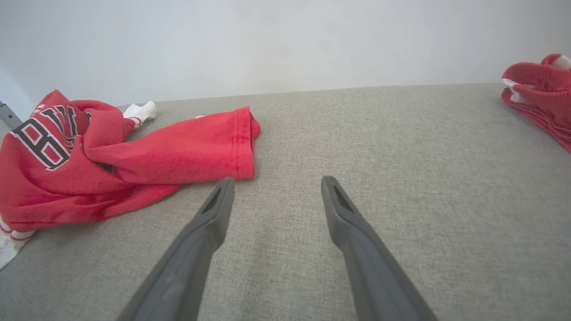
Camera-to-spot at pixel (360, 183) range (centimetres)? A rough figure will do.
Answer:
18 centimeters
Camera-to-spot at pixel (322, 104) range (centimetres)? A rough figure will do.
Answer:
31 centimeters
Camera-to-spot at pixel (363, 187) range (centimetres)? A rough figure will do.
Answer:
18 centimeters
